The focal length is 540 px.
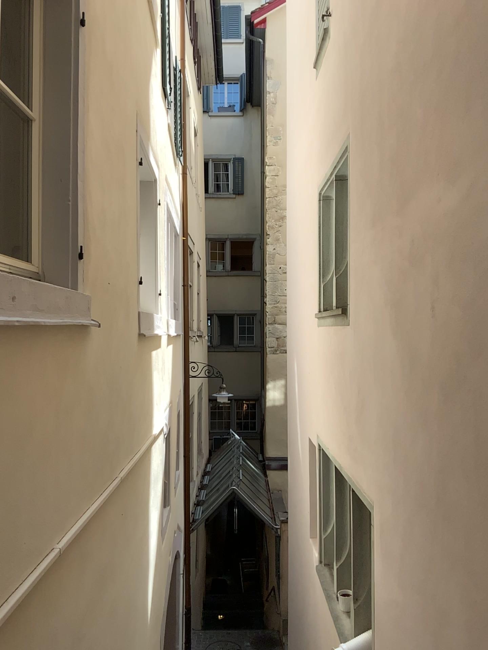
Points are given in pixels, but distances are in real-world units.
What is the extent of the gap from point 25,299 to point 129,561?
8.47 ft

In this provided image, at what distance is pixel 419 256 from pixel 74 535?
6.66 ft

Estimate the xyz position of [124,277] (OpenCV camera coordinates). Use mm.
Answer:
(-744, -286, 3342)

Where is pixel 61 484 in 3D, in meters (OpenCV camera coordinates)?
(-0.77, 0.68, 2.28)

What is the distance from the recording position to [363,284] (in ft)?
12.1

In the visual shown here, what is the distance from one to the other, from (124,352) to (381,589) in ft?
6.99

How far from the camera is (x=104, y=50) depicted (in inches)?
116

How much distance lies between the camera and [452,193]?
216cm

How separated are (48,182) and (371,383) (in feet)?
7.32

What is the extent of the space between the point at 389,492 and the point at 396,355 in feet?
2.62

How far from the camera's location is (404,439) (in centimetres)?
280

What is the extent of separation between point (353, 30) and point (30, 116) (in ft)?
8.11

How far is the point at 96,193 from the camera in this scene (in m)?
2.86

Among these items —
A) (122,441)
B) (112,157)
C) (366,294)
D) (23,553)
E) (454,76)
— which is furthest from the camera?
(366,294)

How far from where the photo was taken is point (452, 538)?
2160 millimetres

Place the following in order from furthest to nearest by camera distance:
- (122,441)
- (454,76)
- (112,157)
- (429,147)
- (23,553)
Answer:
(122,441) > (112,157) > (429,147) > (454,76) > (23,553)

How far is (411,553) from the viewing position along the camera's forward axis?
2641 mm

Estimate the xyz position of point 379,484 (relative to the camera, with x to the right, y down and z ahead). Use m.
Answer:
(0.81, 0.98, 3.28)

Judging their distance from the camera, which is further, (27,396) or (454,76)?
(454,76)

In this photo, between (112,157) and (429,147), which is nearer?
(429,147)

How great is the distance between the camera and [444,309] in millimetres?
2254

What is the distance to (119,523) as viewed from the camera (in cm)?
349

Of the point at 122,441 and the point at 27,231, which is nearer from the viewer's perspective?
the point at 27,231
